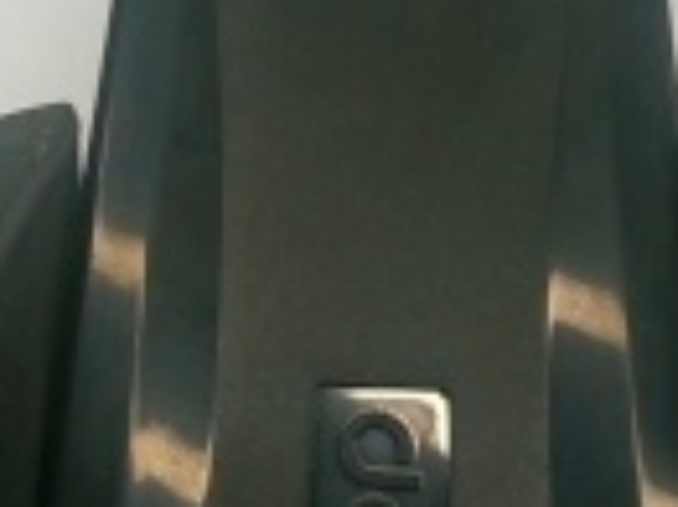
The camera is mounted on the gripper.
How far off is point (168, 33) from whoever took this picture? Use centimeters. Approximately 8.7 cm
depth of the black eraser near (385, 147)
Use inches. Approximately 3.3 in
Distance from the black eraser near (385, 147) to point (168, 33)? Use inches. Approximately 0.8 in
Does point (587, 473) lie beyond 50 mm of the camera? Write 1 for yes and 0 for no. 1
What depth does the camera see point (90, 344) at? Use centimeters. Approximately 7.8 cm
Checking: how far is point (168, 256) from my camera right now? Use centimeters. Approximately 8.0 cm
